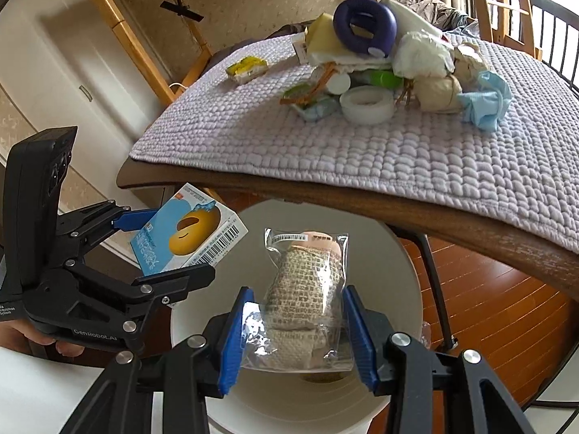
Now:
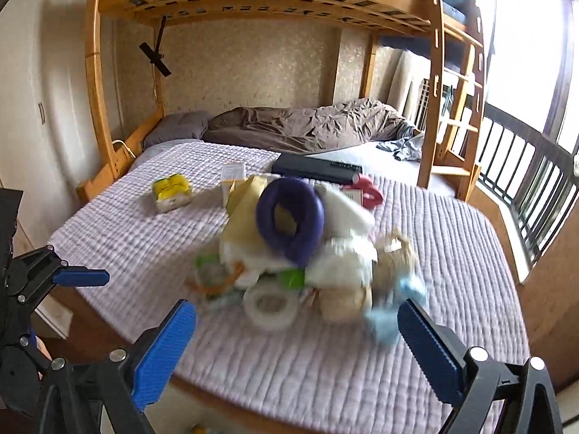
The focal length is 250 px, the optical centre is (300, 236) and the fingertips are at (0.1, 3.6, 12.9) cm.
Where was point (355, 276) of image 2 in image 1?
[438, 59]
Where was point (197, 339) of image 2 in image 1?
[299, 145]
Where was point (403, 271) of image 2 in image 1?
[481, 69]
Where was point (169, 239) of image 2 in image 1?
[255, 95]
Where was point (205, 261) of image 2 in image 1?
[295, 90]
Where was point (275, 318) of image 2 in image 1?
[375, 111]
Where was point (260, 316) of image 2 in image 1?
[359, 110]
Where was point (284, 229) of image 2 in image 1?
[363, 35]
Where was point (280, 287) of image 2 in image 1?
[373, 88]
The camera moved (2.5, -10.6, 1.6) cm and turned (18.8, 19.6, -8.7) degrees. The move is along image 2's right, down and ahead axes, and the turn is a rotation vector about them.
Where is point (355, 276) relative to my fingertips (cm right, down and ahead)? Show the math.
Match in image 1: (438, 59)
Lens distortion: too large to triangulate
Depth by eye: about 20.3 cm
Right of the camera = (x - centre x) * depth / focal length = (355 - 300) * 20.3 / 250 = 4.5 cm
Down from the camera = (y - centre y) * depth / focal length = (276 - 236) * 20.3 / 250 = 3.2 cm
Offset = (right, down, depth) - fingertips = (4.5, 3.2, 20.3) - (0.1, 3.6, 12.9) = (4.4, -0.4, 7.4) cm
If I closed now, would that point be between the fingertips? no
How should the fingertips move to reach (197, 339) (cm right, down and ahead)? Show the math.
Match in image 1: (299, 145)
Lens distortion: too large to triangulate
Depth by eye: about 19.4 cm
Right of the camera: about -9.1 cm
Down from the camera: about 9.1 cm
Offset = (right, down, depth) - fingertips = (-9.1, 9.1, 19.4) - (0.1, 3.6, 12.9) = (-9.2, 5.5, 6.5) cm
If I closed now, would that point be between the fingertips? no
